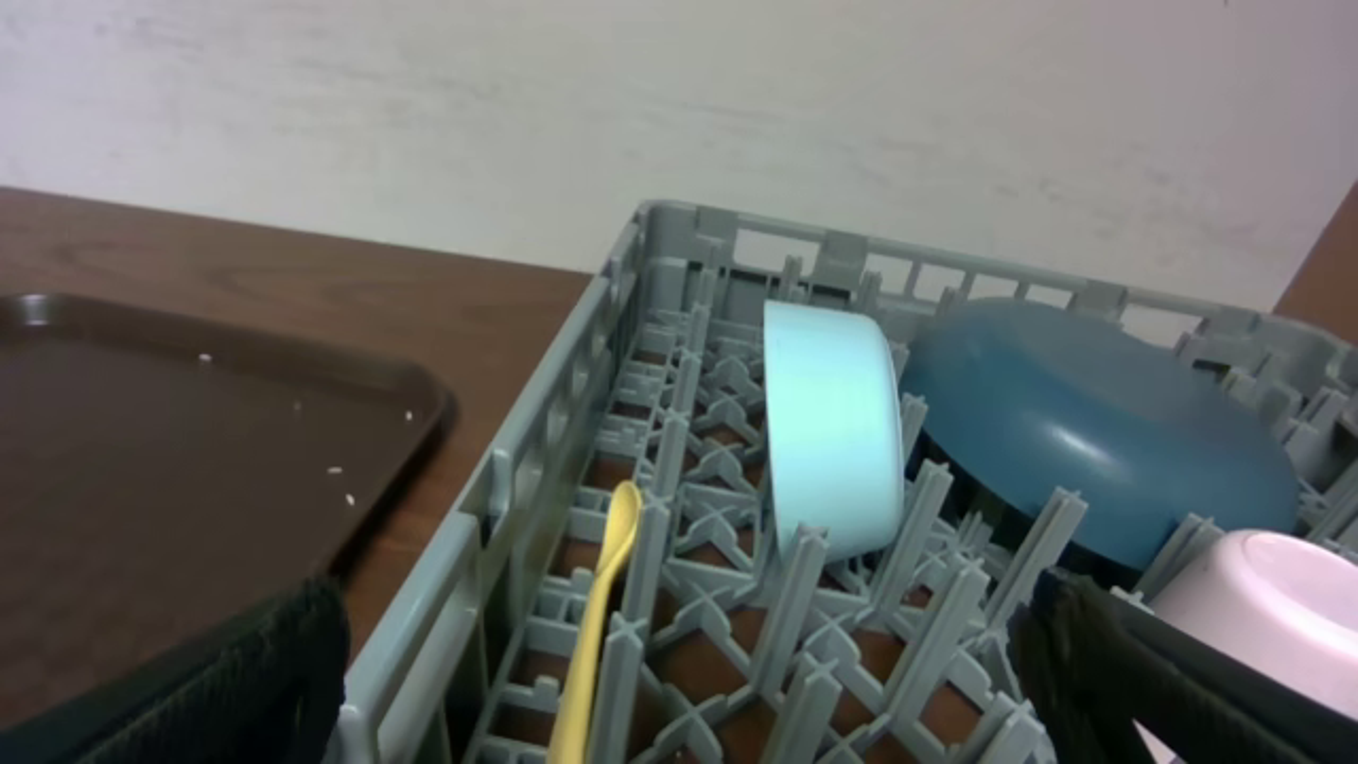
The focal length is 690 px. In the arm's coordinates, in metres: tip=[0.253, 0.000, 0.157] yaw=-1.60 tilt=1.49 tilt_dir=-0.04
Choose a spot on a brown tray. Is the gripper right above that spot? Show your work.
Brown tray: at (209, 442)
Going straight down, the gripper lands: below the image
Offset right in the image ~ -0.226 m
Offset up in the image ~ 0.227 m
Image right, in the arm's axes = (cos(yaw), sin(yaw)) = (cos(-1.60), sin(-1.60)) = (-0.029, -1.000)
Image up, in the arm's axes = (-sin(yaw), cos(yaw)) = (1.000, -0.029)
Move = offset right * image right + offset up * image up = -0.226 * (-0.029, -1.000) + 0.227 * (1.000, -0.029) = (0.234, 0.219) m
New position = tip + move = (0.253, 0.000) + (0.234, 0.219) = (0.487, 0.219) m
Length of the move = sqrt(0.234**2 + 0.219**2) = 0.320 m
Lined up (within 0.02 m)? 0.320 >= 0.02, so no
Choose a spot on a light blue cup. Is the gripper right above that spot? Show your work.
Light blue cup: at (837, 459)
Going straight down, the gripper lands: below the image
Offset right in the image ~ 0.066 m
Offset up in the image ~ 0.139 m
Image right, in the arm's axes = (cos(yaw), sin(yaw)) = (cos(-1.60), sin(-1.60)) = (-0.029, -1.000)
Image up, in the arm's axes = (-sin(yaw), cos(yaw)) = (1.000, -0.029)
Move = offset right * image right + offset up * image up = 0.066 * (-0.029, -1.000) + 0.139 * (1.000, -0.029) = (0.137, -0.070) m
New position = tip + move = (0.253, 0.000) + (0.137, -0.070) = (0.390, -0.070) m
Length of the move = sqrt(0.137**2 + (-0.070)**2) = 0.154 m
Lined up (within 0.02 m)? 0.154 >= 0.02, so no
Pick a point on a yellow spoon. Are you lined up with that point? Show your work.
Yellow spoon: at (578, 675)
Going straight down, the gripper lands: below the image
Offset right in the image ~ -0.018 m
Offset up in the image ~ 0.094 m
Image right, in the arm's axes = (cos(yaw), sin(yaw)) = (cos(-1.60), sin(-1.60)) = (-0.029, -1.000)
Image up, in the arm's axes = (-sin(yaw), cos(yaw)) = (1.000, -0.029)
Move = offset right * image right + offset up * image up = -0.018 * (-0.029, -1.000) + 0.094 * (1.000, -0.029) = (0.095, 0.015) m
New position = tip + move = (0.253, 0.000) + (0.095, 0.015) = (0.348, 0.015) m
Length of the move = sqrt(0.095**2 + 0.015**2) = 0.096 m
Lined up (within 0.02 m)? 0.096 >= 0.02, so no
